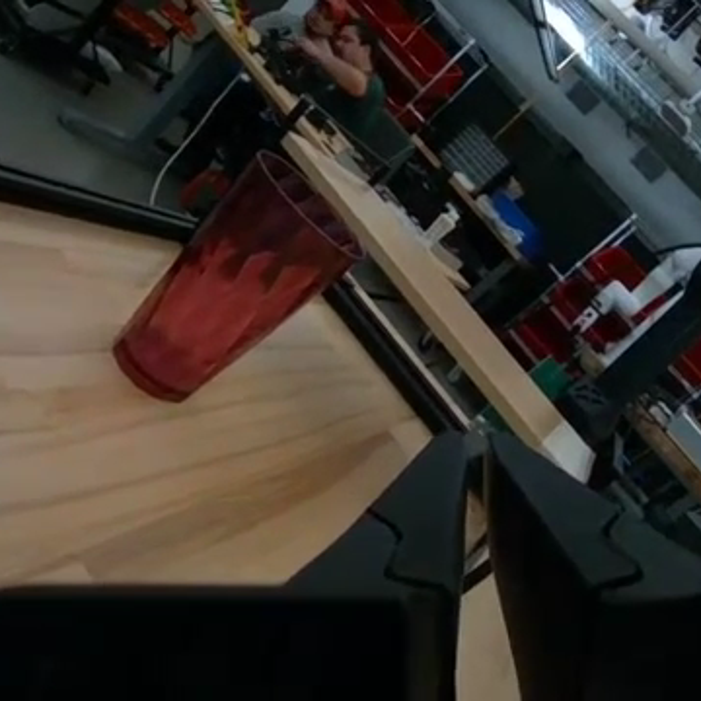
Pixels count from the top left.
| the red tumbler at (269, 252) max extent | 17.1 cm. |
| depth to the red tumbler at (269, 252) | 37.0 cm. |
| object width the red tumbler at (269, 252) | 7.2 cm. |
